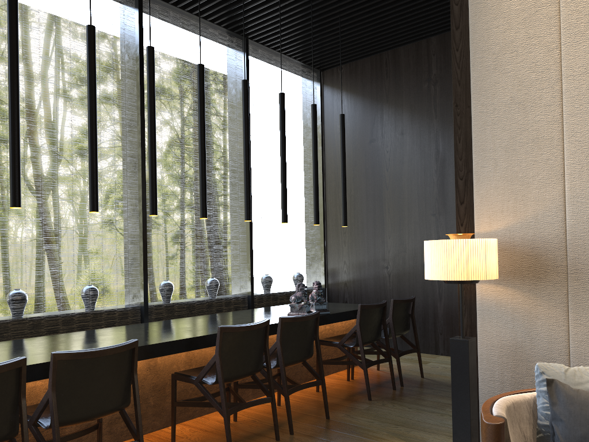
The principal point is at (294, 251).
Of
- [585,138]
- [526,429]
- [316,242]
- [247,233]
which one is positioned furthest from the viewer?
[316,242]

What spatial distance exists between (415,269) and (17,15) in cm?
495

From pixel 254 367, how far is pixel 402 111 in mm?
4359

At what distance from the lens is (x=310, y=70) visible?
7334 millimetres

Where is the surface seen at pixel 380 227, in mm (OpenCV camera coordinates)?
(1146, -314, 6788)

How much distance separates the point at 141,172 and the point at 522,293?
372 cm

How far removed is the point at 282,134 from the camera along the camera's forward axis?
16.1 ft

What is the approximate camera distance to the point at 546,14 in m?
2.69

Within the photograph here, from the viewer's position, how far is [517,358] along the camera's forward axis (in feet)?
9.17

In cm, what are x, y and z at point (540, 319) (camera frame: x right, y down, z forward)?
(131, 36, 272)

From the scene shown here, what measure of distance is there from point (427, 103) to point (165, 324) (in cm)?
420

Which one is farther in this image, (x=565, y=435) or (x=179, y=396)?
(x=179, y=396)

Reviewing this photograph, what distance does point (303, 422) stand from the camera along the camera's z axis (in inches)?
151

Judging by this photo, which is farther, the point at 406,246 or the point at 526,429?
the point at 406,246

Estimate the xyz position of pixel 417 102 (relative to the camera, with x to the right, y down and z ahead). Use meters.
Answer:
(1.56, -1.88, 6.43)

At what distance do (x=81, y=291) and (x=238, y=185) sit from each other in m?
2.26

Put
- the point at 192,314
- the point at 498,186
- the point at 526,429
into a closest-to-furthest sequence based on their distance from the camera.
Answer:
the point at 526,429 < the point at 498,186 < the point at 192,314

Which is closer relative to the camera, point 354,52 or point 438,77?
point 438,77

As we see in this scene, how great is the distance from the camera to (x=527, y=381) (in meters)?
2.76

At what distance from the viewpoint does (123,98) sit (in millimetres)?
4999

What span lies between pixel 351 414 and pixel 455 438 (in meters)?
1.41

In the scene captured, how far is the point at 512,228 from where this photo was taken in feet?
9.23

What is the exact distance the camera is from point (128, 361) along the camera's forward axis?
2.72 metres
